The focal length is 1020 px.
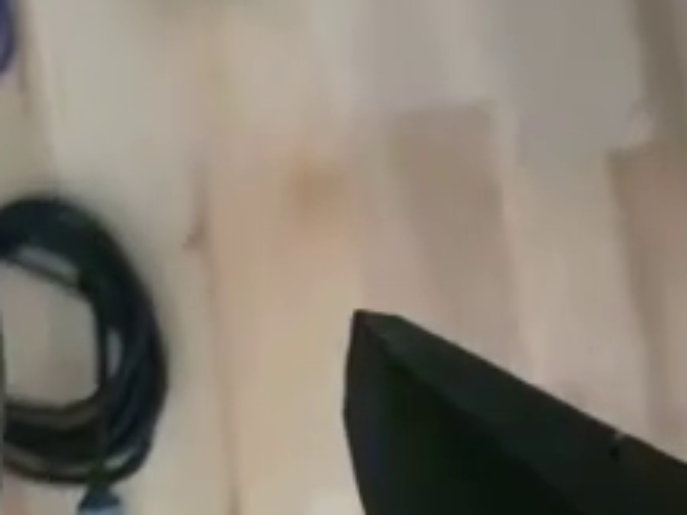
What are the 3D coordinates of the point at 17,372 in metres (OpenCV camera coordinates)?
(-0.110, 0.040, 0.333)

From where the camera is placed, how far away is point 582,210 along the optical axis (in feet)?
1.06

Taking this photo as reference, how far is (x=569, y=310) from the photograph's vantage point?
32.7 cm

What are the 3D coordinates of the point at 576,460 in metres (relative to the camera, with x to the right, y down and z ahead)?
(0.016, 0.015, 0.081)

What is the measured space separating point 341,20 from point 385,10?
13mm

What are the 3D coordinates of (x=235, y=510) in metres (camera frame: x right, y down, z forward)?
(-0.036, 0.083, 0.341)

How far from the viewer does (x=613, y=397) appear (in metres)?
0.33

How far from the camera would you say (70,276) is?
1.060 feet

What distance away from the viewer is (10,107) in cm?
32.4

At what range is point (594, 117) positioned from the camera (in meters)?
0.32

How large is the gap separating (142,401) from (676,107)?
181mm

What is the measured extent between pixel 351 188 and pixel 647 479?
250 mm

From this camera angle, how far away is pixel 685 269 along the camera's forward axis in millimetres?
325

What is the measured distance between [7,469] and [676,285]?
0.22 metres

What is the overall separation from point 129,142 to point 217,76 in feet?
0.12

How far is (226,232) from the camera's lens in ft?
1.08

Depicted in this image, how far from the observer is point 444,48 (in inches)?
12.56
